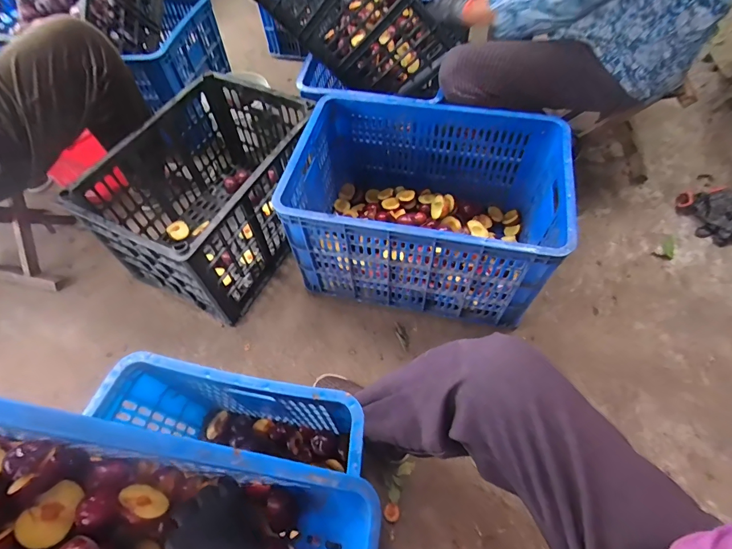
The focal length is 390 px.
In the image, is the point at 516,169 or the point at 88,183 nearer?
the point at 88,183

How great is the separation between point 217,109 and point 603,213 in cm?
105.6

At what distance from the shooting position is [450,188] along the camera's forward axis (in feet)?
3.413

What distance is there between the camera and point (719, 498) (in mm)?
697

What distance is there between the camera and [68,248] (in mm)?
1053

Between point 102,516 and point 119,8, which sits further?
point 119,8

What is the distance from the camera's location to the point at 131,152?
885 mm

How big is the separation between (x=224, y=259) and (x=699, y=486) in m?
1.012

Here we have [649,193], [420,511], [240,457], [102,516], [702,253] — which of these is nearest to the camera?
[240,457]

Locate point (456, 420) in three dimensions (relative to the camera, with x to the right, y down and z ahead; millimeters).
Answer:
(100, 160, 427)

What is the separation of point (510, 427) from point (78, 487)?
47.4cm

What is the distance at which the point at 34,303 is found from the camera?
971 millimetres

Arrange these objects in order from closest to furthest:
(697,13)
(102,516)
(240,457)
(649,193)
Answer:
1. (240,457)
2. (102,516)
3. (697,13)
4. (649,193)

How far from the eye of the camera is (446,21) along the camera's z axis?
976 millimetres

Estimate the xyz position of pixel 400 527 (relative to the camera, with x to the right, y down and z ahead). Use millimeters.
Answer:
(64, 465, 712)

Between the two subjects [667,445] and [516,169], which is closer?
[667,445]

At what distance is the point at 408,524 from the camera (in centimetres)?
71.6

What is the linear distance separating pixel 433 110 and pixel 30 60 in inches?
31.14

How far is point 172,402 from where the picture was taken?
0.691m

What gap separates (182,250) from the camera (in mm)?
690

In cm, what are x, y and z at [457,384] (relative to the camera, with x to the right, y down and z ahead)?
(9.9, 11.8, 41.9)

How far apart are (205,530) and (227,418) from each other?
0.382 metres

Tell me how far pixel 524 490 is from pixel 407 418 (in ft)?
0.635
